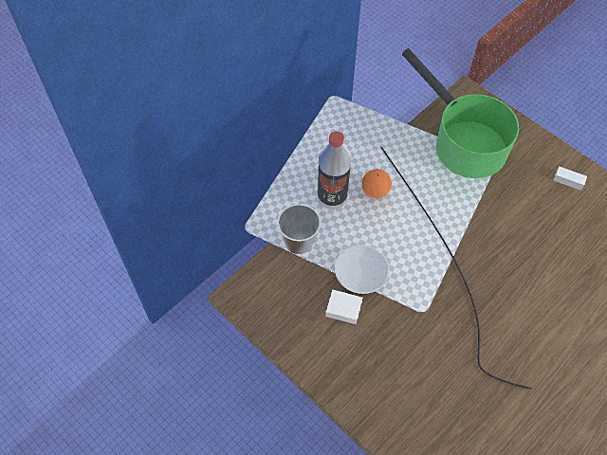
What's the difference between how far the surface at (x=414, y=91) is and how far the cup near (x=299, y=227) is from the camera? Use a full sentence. Taking the cup near (x=299, y=227) as the reference, the surface at (x=414, y=91) is farther away by 3.8 feet.
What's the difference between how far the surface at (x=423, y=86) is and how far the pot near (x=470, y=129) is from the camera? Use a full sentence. Taking the pot near (x=470, y=129) as the reference, the surface at (x=423, y=86) is farther away by 3.4 feet.
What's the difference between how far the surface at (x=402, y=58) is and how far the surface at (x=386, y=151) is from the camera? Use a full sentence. Taking the surface at (x=386, y=151) as the reference, the surface at (x=402, y=58) is farther away by 3.7 feet.
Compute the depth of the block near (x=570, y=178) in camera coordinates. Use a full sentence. In camera coordinates, the block near (x=570, y=178) has a depth of 5.3 feet.
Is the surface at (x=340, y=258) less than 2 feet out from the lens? No.
